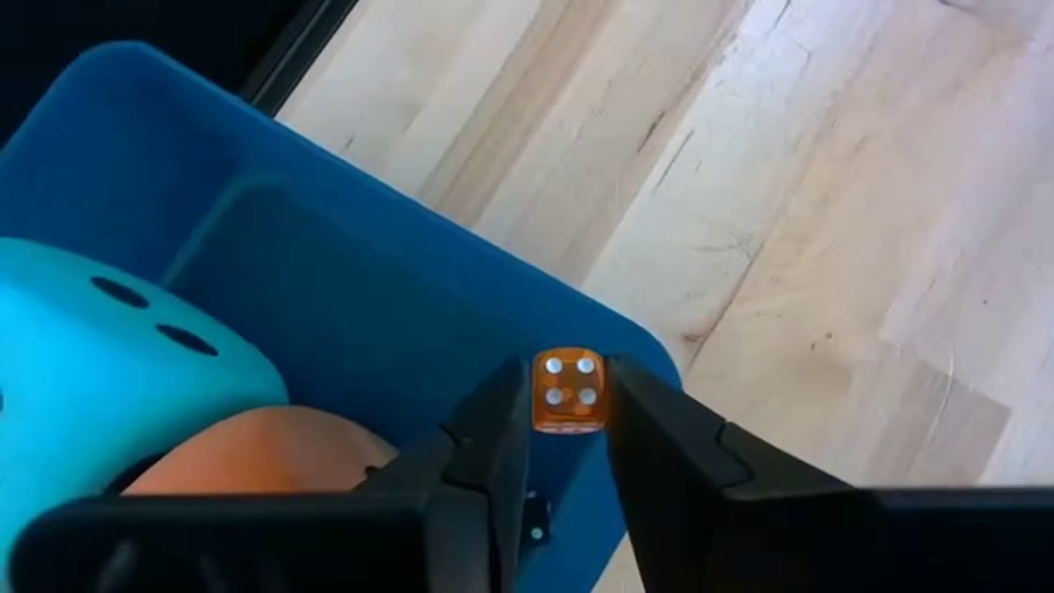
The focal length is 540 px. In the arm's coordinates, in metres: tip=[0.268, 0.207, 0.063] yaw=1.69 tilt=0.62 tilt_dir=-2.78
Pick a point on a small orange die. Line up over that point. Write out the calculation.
Small orange die: at (568, 391)
Spot straight below the gripper: (575, 384)
Gap right in the image ≈ 0.000 m
Gap up in the image ≈ -0.002 m
Image right, in the arm's axes = (cos(yaw), sin(yaw)) = (cos(1.69), sin(1.69)) = (-0.119, 0.993)
Image up, in the arm's axes = (-sin(yaw), cos(yaw)) = (-0.993, -0.119)
Move = gap right × image right + gap up × image up = 0.000 × (-0.119, 0.993) + (-0.002) × (-0.993, -0.119) = (0.002, 0.000) m
Goal = tip + move = (0.268, 0.207) + (0.002, 0.000) = (0.270, 0.207) m
Distance to move = √(0.002² + 0.000²) = 0.002 m
Lined up before the move (within 0.02 m)? 0.002 < 0.02, so yes
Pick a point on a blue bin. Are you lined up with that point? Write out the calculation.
Blue bin: at (330, 280)
Spot straight below the gripper: (575, 384)
Gap right in the image ≈ -0.095 m
Gap up in the image ≈ 0.043 m
Image right, in the arm's axes = (cos(yaw), sin(yaw)) = (cos(1.69), sin(1.69)) = (-0.119, 0.993)
Image up, in the arm's axes = (-sin(yaw), cos(yaw)) = (-0.993, -0.119)
Move = gap right × image right + gap up × image up = -0.095 × (-0.119, 0.993) + 0.043 × (-0.993, -0.119) = (-0.031, -0.099) m
Goal = tip + move = (0.268, 0.207) + (-0.031, -0.099) = (0.237, 0.108) m
Distance to move = √((-0.031)² + (-0.099)²) = 0.104 m
Lined up (within 0.02 m)? 0.104 ≥ 0.02, so no
